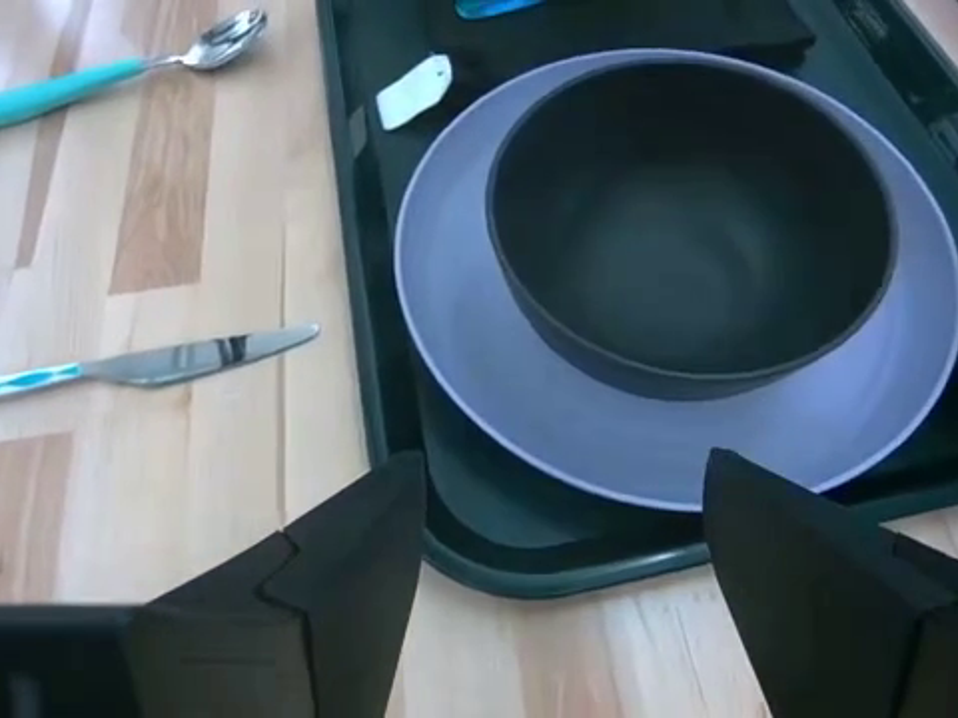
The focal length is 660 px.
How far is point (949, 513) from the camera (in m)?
0.27
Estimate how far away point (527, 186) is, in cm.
27.4
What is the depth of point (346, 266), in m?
0.33
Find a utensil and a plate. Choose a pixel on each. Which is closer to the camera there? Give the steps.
Utensil: at (12, 106), depth: about 38.3 cm
Plate: at (815, 425), depth: about 27.3 cm
Depths: 27.3 < 38.3
Closer: plate
